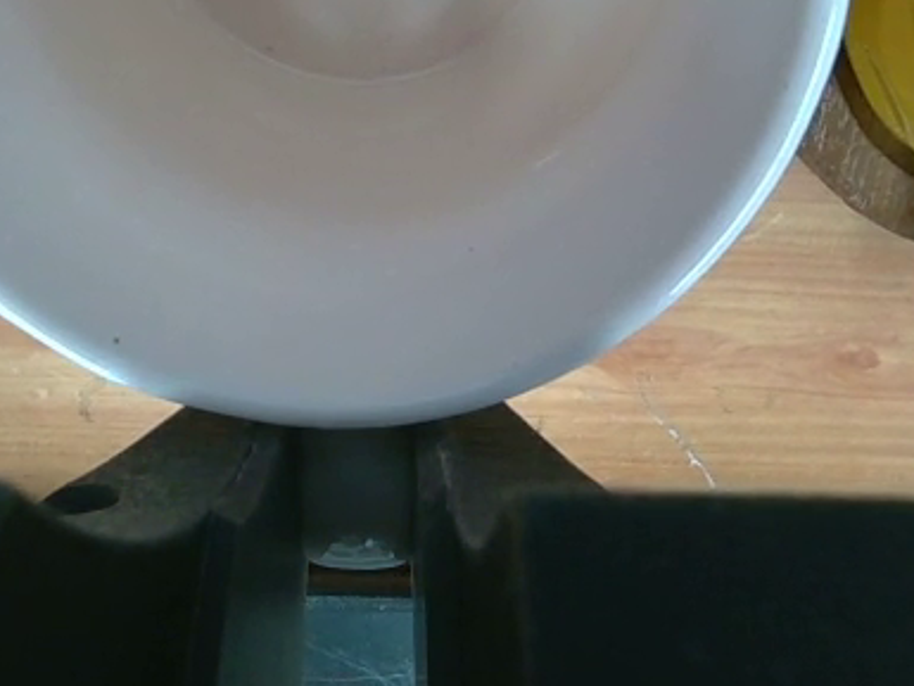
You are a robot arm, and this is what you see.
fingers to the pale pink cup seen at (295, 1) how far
54 mm

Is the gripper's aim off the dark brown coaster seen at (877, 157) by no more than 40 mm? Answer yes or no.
no

